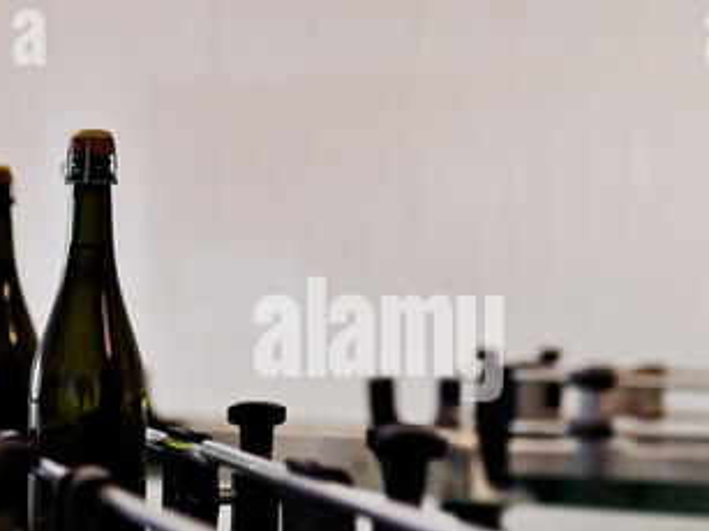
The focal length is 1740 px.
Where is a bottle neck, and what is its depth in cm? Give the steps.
Position in the image: (91, 234)
Opposite edges: (91, 185), (91, 275)
Apparent span = 275 - 185 = 90 px
Actual span ~ 6.7 cm
Distance = focal length * actual span / apparent span = 1740 * 6.7 / 90 = 129.5 cm
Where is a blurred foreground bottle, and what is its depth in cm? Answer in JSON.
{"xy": [91, 352], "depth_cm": 133.9}
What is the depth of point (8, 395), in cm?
163.5
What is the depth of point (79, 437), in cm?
133.0
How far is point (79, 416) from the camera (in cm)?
133.1
